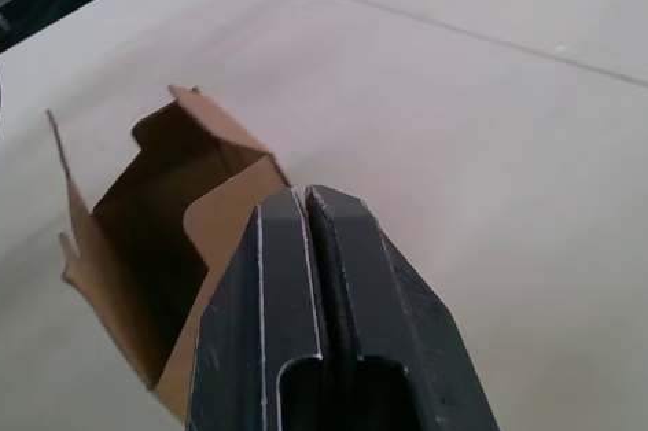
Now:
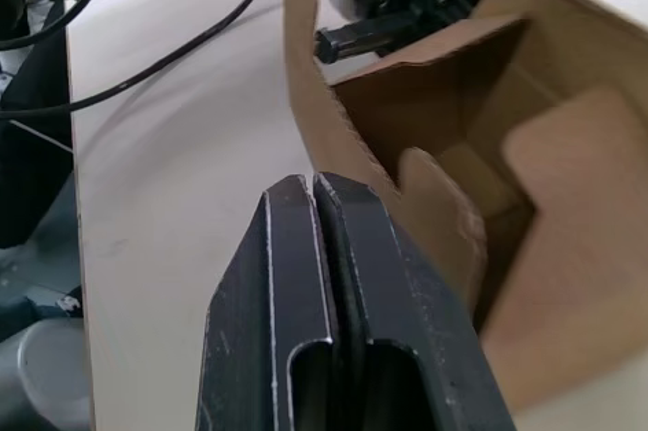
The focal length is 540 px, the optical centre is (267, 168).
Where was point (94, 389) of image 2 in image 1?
out of view
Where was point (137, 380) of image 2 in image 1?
out of view
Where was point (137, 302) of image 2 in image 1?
out of view
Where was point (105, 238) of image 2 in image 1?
out of view
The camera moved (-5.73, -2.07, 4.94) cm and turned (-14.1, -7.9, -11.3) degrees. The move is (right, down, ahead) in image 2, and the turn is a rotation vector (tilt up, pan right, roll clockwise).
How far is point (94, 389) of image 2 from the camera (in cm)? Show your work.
Match in image 1: out of view, so can't triangulate
Estimated depth ≈ 21.4 cm
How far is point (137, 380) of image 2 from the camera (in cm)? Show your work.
Match in image 1: out of view, so can't triangulate
Estimated depth ≈ 21.0 cm
